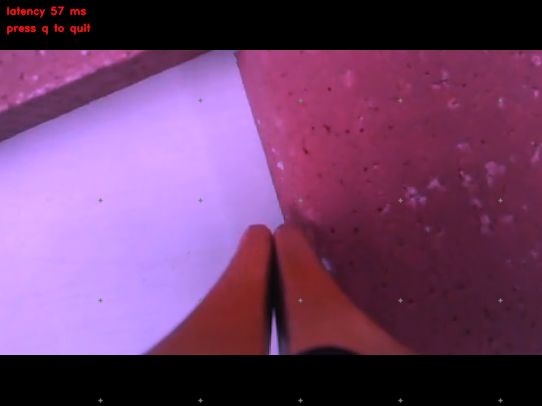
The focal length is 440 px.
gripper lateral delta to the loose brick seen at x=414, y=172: Right: 3.8 centimeters
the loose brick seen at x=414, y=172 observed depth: 12.0 centimeters
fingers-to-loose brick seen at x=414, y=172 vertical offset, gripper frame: Up: 2.2 centimeters
